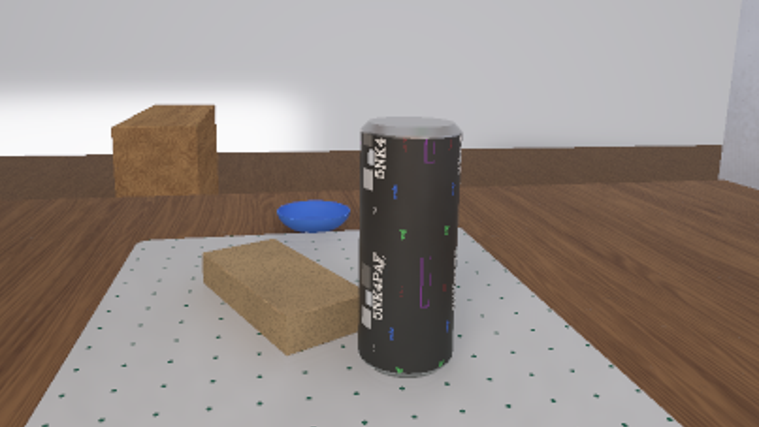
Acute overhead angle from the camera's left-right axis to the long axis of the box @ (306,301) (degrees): 53°
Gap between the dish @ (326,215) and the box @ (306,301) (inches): 3.0 inches
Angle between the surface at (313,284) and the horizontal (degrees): 0°
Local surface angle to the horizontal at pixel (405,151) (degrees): 90°
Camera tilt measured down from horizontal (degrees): 16°
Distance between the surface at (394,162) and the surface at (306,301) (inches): 4.4 inches
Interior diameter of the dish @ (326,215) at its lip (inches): 2.7 inches
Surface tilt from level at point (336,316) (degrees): 90°
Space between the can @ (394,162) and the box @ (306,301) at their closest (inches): 0.5 inches
